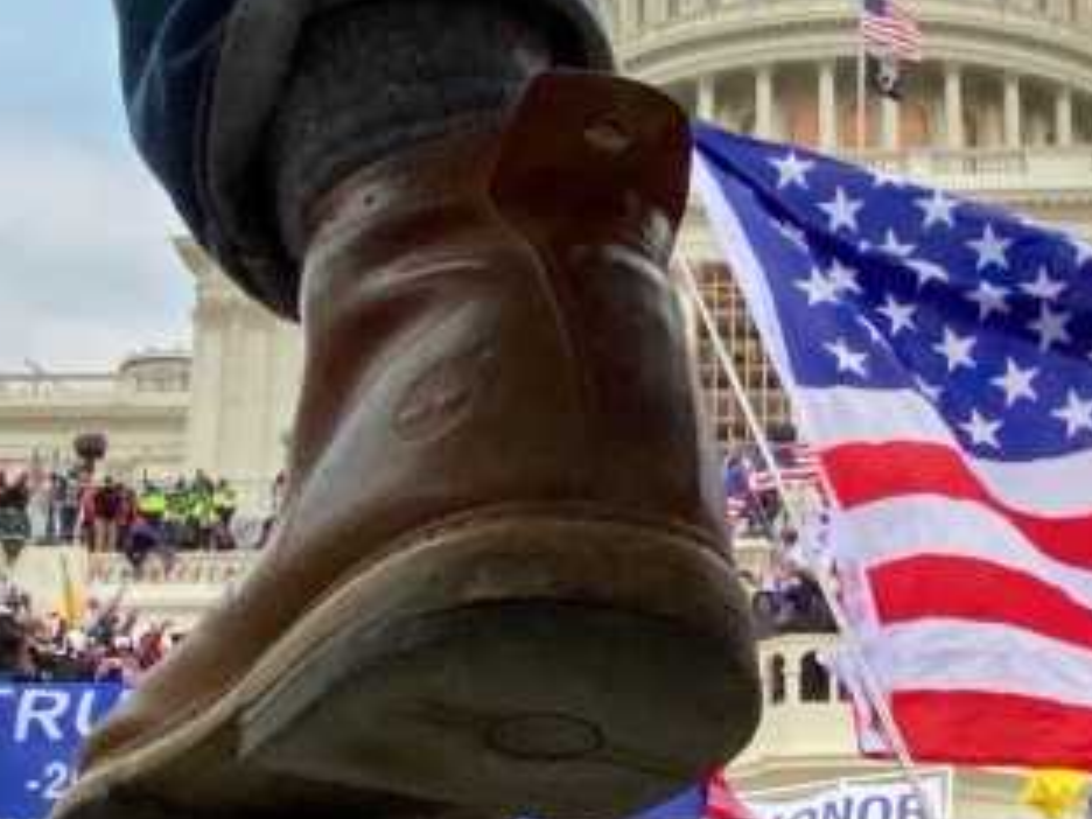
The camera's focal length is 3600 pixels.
I'd like to know the distance between the boot sole near (x=460, y=698) and the american flag near (x=1027, y=470). Give it in mm. Digits only. Answer: 2471
Where along the depth axis is the american flag near (x=1027, y=470), counting from the camera? Give it in mm. Digits only. Answer: 3342
Along the viewing direction, how far away is the boot sole near (x=460, y=698)? Give it in mm. Digits only. Answer: 887
